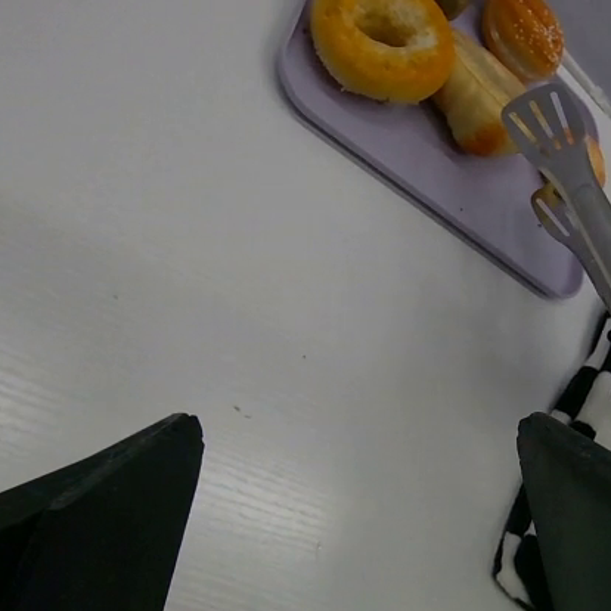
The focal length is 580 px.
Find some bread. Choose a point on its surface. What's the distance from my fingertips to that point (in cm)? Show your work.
Where the fingertips would meet: pixel (359, 425), depth ≈ 14.9 cm
Bread: pixel (474, 96), depth ≈ 39.0 cm
Forward = object depth - fingertip depth = 39.0 - 14.9 = 24.1 cm
Right of the fingertips ≈ 6.9 cm
Down from the fingertips ≈ -19.7 cm
Straight-line distance = √(forward² + right² + down²) = √(24.1² + 6.9² + (-19.7)²) = 31.9 cm
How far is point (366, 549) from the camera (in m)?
0.330
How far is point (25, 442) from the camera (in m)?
0.238
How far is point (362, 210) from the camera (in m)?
0.370
